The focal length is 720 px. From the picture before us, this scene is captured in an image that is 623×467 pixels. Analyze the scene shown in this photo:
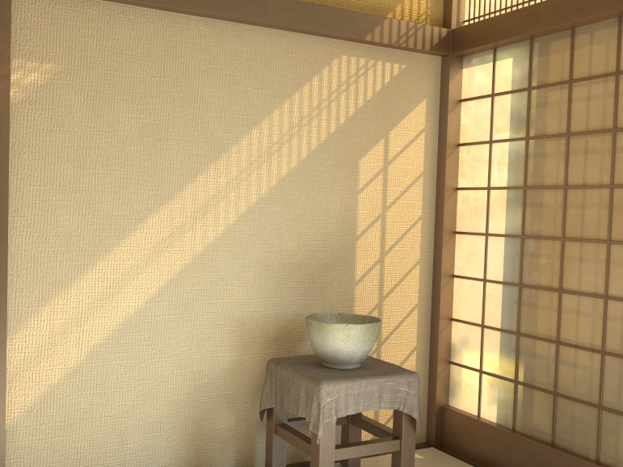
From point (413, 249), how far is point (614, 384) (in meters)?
1.30

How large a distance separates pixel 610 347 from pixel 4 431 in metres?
2.66

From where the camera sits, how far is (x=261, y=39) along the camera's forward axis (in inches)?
140

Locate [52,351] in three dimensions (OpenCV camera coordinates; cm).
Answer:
(-114, 52, 311)

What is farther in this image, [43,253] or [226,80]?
[226,80]

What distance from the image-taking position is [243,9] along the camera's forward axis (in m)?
3.43

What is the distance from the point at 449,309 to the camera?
4.14 metres

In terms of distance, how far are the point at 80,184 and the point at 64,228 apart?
21 cm

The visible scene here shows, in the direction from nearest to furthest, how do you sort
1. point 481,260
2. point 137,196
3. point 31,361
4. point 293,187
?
point 31,361 → point 137,196 → point 293,187 → point 481,260

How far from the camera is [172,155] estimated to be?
11.0 feet

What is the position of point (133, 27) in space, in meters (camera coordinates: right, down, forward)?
(-0.81, -0.93, 3.23)

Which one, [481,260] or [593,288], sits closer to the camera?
[593,288]

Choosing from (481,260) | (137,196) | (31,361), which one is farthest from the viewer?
(481,260)

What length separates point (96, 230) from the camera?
10.5 feet

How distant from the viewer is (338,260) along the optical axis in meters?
3.84

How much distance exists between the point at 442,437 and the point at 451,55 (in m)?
2.18

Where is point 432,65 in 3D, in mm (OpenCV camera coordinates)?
(685, -954, 4093)

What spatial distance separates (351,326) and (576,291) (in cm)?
109

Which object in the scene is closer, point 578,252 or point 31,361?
point 31,361

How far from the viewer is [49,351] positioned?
3109 mm

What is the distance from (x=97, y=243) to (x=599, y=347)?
2319 millimetres

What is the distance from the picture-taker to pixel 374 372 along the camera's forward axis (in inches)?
129

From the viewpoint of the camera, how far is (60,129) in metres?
3.09
